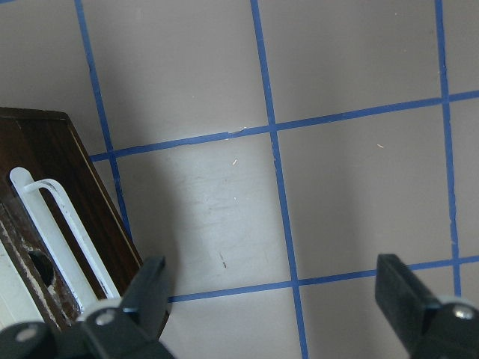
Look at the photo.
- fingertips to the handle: 11.8 inches
